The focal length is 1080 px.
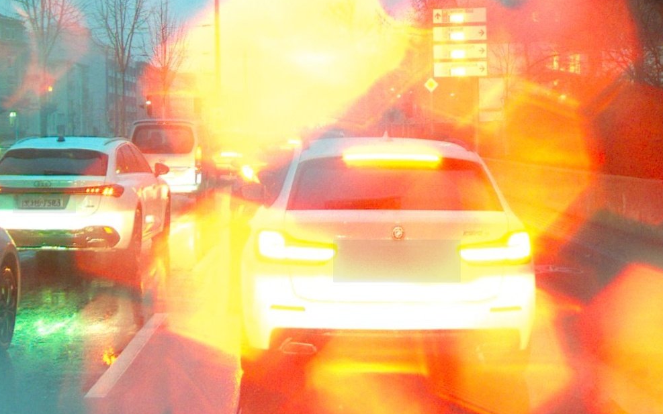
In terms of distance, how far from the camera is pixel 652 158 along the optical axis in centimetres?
1869

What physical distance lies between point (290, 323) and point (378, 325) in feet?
1.61

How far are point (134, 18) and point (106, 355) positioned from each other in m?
23.4

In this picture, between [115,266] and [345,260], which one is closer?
[345,260]

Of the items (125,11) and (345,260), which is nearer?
(345,260)

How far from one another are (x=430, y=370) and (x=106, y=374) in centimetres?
661

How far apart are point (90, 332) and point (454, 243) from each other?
22.1ft

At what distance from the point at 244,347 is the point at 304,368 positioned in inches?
13.8

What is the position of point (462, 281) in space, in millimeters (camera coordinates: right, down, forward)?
(738, 398, 6156)

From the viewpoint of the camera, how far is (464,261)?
6178 millimetres

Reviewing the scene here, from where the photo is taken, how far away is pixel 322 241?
617 centimetres

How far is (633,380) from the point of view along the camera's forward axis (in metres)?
6.10

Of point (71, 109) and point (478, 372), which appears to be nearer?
point (478, 372)

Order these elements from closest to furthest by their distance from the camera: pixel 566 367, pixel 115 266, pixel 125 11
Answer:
pixel 566 367
pixel 115 266
pixel 125 11

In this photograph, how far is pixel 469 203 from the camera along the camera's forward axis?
6221 millimetres

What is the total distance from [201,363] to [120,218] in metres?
6.33

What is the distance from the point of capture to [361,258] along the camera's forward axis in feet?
20.0

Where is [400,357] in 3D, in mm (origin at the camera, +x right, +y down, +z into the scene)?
(383, 800, 6125)

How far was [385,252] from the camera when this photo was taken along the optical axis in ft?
20.2

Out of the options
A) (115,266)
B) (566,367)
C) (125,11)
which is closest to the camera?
(566,367)

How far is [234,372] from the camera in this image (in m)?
6.08

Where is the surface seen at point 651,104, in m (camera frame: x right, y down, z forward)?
(5.63, -1.72, 18.99)

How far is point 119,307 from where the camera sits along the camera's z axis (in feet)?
39.7
